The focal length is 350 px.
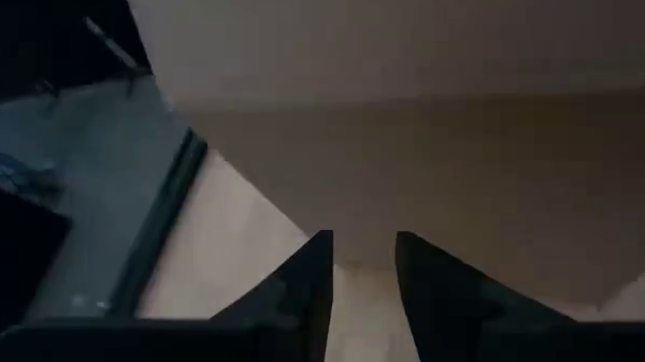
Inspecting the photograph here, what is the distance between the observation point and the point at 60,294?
5.011 ft

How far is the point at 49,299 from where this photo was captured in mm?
1531

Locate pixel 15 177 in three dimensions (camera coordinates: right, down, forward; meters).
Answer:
(-1.706, -0.018, 1.956)

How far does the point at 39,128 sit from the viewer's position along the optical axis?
2401 mm

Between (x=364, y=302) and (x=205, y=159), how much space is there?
0.371 metres

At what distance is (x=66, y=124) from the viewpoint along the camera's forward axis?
7.563 feet

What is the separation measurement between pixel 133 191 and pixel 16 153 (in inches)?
48.53

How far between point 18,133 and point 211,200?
2744mm

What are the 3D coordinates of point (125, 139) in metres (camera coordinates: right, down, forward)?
(-1.113, -0.237, 1.983)

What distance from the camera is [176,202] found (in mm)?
560

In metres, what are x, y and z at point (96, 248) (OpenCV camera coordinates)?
(-1.041, 0.312, 1.608)

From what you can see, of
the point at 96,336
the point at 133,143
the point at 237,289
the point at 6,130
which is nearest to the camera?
the point at 96,336

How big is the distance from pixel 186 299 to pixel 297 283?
0.451 metres

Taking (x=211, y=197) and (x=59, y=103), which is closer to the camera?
(x=211, y=197)

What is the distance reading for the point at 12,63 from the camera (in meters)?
2.241

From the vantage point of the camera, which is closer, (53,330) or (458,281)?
(53,330)

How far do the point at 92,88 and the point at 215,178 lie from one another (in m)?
2.409

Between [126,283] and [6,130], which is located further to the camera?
[6,130]

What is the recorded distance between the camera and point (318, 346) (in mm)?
75

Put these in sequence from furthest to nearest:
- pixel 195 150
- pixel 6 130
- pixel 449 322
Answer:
1. pixel 6 130
2. pixel 195 150
3. pixel 449 322

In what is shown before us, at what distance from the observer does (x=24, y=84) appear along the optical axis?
2408 mm

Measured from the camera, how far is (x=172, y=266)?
0.498 metres

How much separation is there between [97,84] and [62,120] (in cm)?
33.5
